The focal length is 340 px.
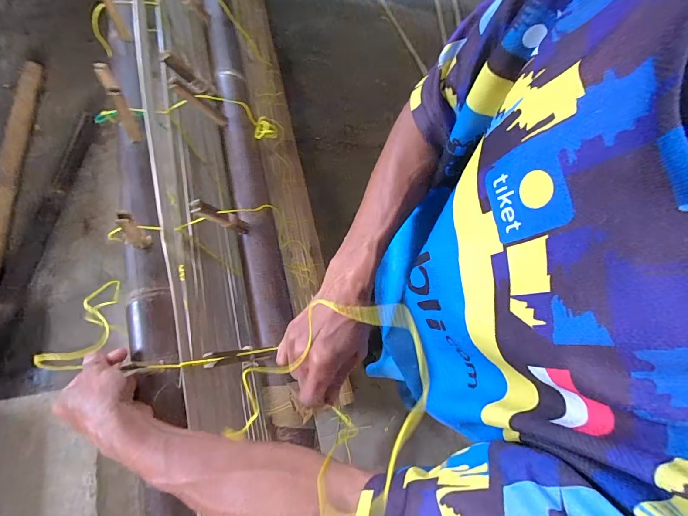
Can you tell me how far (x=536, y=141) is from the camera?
0.593 ft

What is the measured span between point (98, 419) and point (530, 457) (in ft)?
1.01

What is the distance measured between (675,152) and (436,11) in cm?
192.3

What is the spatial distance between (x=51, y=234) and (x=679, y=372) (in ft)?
5.48

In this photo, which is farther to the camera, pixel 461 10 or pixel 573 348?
pixel 461 10

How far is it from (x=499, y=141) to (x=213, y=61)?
0.51 m

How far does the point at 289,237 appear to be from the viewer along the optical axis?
1251mm

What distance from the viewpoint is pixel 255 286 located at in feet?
1.25

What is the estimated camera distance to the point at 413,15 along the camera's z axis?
1.60 m

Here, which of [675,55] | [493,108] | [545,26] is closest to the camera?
[675,55]

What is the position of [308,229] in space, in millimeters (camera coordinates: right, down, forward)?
(-136, -110, 1276)

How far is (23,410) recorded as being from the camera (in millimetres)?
936

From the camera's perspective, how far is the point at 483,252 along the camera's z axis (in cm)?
22.1

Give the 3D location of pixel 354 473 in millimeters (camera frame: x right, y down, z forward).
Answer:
(7, 149, 234)

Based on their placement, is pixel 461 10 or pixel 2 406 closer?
pixel 2 406

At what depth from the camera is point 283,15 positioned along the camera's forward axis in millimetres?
1527

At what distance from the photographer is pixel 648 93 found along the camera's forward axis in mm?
137

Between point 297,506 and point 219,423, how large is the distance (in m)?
0.22

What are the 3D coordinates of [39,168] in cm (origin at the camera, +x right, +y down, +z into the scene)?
(-126.9, -37.5, 140.4)

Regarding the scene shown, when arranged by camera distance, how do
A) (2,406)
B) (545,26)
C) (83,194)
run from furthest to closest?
(83,194) > (2,406) > (545,26)

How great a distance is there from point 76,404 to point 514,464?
332mm

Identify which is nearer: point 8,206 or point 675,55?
point 675,55

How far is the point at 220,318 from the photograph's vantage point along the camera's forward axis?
0.51 metres
